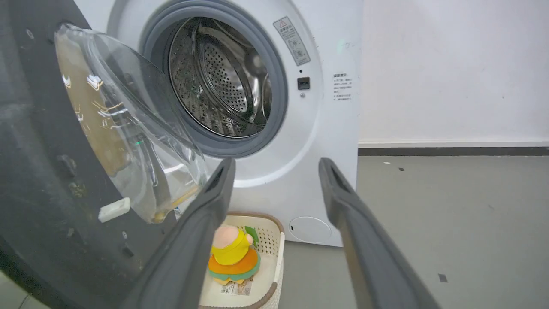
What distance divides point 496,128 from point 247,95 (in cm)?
97.4

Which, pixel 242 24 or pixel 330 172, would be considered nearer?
pixel 330 172

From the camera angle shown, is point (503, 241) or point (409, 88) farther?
point (409, 88)

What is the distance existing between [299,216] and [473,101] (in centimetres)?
78.0

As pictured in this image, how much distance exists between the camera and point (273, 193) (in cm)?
52.9

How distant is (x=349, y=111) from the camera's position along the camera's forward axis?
376 mm

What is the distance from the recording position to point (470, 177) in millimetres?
749

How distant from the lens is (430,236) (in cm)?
58.9

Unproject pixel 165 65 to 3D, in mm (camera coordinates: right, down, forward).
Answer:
(-252, -208, 481)

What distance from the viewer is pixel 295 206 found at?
0.54 m

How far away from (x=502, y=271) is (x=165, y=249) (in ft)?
2.49

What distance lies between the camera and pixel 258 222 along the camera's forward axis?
56.8 cm

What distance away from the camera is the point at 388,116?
32.91 inches

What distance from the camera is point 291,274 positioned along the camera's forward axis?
0.56 m

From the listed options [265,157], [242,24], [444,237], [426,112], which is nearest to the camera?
[242,24]

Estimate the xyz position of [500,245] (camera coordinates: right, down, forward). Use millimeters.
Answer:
(605, 244, 525)

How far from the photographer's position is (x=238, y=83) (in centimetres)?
81.2

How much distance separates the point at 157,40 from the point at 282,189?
423mm

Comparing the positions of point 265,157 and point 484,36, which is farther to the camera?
point 484,36

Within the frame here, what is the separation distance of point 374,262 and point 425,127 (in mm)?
960

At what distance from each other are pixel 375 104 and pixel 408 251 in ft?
1.76

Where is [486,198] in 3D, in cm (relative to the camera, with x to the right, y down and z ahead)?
(69.7, 14.6, 65.7)

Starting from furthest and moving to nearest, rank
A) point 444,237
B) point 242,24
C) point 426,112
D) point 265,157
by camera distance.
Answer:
point 426,112
point 444,237
point 265,157
point 242,24
